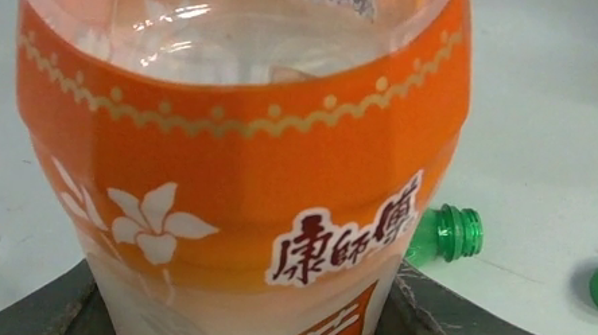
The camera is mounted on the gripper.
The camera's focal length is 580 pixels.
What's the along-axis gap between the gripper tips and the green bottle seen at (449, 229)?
Roughly 9.4 centimeters.

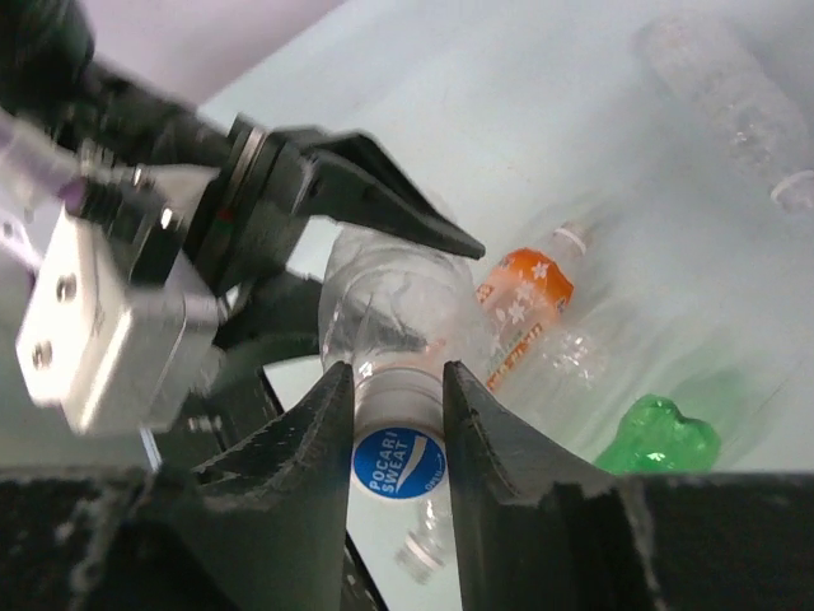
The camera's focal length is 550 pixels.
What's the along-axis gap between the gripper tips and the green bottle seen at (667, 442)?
Roughly 7.1 centimeters.

